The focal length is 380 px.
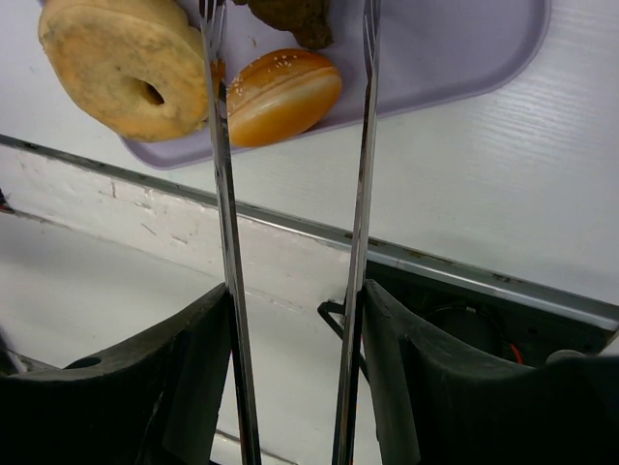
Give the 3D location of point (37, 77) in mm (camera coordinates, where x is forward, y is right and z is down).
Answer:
(317, -230, -133)

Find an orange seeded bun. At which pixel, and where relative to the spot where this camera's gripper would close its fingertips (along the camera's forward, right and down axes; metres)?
(280, 94), offset (0.056, -0.011, -0.095)

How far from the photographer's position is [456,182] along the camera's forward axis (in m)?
0.257

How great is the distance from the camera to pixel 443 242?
0.287 meters

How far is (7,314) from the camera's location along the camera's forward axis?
65.2 cm

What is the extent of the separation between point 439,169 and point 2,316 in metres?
0.770

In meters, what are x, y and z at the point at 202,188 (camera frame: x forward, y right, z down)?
(0.330, -0.094, -0.040)

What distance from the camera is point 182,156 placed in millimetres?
313

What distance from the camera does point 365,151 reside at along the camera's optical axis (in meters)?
0.258

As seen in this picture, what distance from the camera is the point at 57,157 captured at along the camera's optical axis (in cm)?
37.2

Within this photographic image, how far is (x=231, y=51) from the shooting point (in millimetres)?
248

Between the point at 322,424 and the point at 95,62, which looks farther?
the point at 322,424

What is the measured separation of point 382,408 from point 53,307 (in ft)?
2.085

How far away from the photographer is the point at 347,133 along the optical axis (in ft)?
0.854

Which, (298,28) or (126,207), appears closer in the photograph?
(298,28)

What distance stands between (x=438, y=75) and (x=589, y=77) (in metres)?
0.077

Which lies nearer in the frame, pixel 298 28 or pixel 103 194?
pixel 298 28

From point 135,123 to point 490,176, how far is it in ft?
0.809
